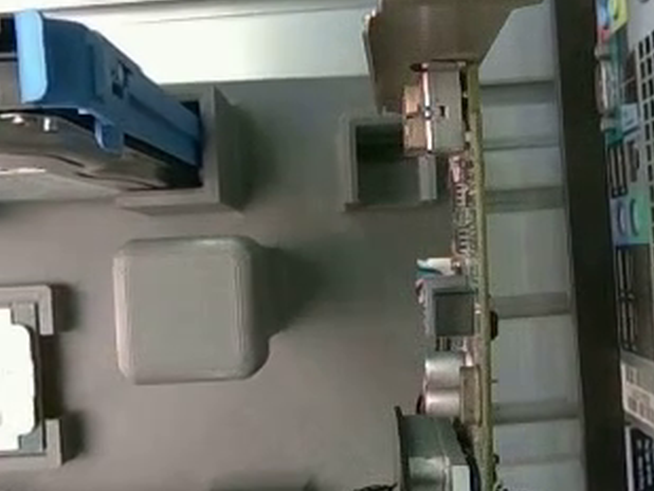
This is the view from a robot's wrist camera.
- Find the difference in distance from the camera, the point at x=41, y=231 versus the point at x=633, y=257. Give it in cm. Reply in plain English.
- It's 4.4 centimeters farther away.
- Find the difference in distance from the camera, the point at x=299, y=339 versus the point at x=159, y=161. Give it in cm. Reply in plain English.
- It's 6.8 centimeters farther away.
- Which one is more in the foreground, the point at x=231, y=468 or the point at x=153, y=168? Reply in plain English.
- The closer one is the point at x=153, y=168.
